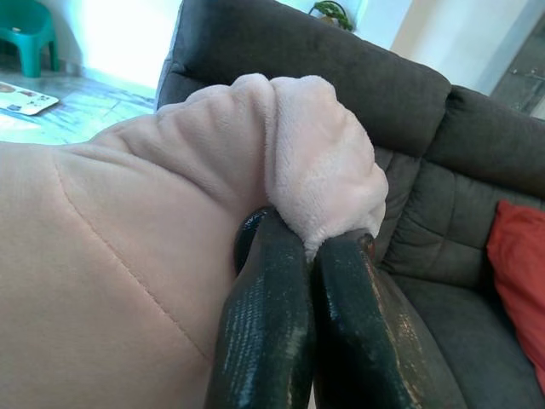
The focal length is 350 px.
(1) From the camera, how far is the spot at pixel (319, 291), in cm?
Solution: It's roughly 6.4 cm from the lens.
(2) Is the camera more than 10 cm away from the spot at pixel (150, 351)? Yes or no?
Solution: no
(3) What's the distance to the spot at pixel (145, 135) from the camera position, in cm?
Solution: Estimated at 11.1 cm.
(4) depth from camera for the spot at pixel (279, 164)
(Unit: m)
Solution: Its depth is about 0.092 m.
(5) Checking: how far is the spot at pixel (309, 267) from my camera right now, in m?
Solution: Depth: 0.072 m.
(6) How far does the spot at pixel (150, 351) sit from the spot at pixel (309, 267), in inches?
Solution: Somewhere around 1.7 in.
